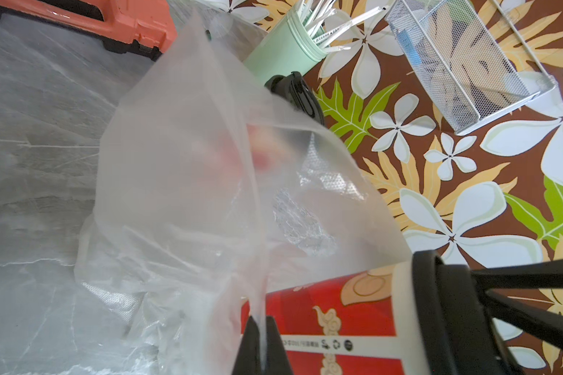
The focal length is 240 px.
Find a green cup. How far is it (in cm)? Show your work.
Location: (286, 52)
Endpoints: (268, 34), (304, 73)
Span in pixels = √((304 - 268)² + (73 - 34)²) = 53 px
Physical span ≈ 9.9 cm
Depth = focal length · physical span / span in pixels = 240 · 9.9 / 53 = 44.8 cm
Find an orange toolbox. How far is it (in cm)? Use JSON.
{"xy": [119, 8], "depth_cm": 29.0}
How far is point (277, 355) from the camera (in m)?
0.07
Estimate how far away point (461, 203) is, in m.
0.55
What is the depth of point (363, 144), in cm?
67.5
